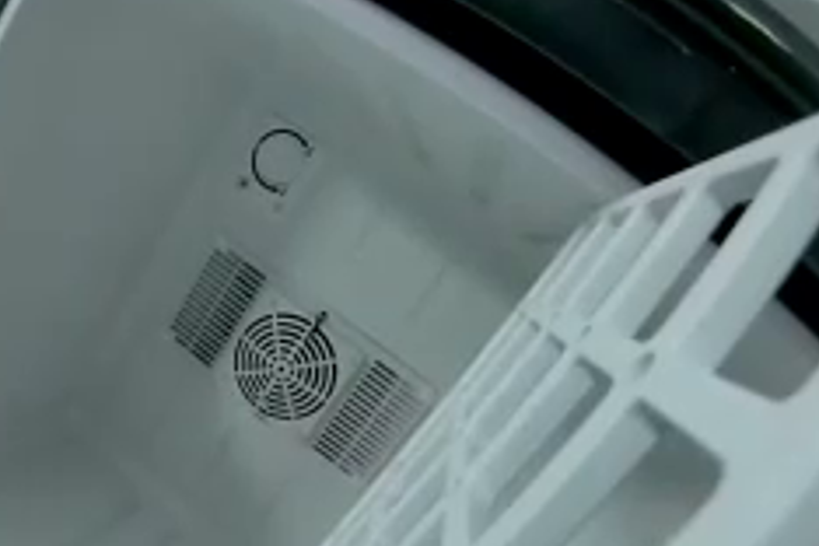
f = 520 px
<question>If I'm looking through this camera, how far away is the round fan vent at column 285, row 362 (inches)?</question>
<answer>15.4in</answer>
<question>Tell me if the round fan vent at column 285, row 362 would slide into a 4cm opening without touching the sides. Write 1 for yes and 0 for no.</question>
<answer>0</answer>
